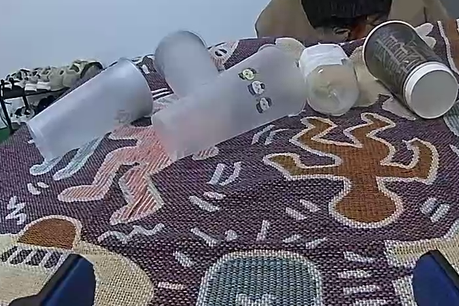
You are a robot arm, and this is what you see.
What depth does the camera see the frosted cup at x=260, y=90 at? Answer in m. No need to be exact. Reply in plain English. From where the picture was taken, the frosted cup at x=260, y=90 is about 0.41 meters away.
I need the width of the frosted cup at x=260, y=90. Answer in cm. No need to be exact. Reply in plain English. The true width of the frosted cup at x=260, y=90 is 6 centimeters.
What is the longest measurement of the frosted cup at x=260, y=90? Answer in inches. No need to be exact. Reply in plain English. Physically, the frosted cup at x=260, y=90 is about 6 inches in length.
